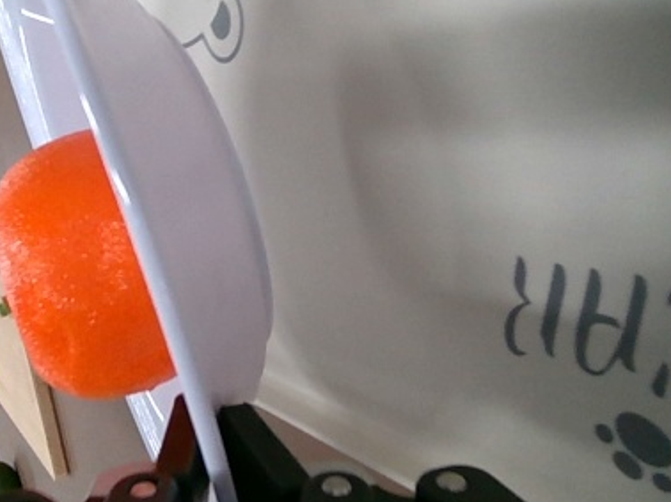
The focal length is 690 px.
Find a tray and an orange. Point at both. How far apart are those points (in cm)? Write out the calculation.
Tray: at (551, 73), depth ≈ 17.0 cm
Orange: at (64, 265), depth ≈ 16.1 cm
Difference across the image ≈ 12.7 cm
Depth difference = 17.0 - 16.1 = 0.9 cm
Straight-line distance = √(difference across the image² + depth difference²) = √(12.7² + 0.9²) = 12.7 cm
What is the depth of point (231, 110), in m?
0.297
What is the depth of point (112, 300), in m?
0.160
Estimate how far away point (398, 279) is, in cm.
23.3
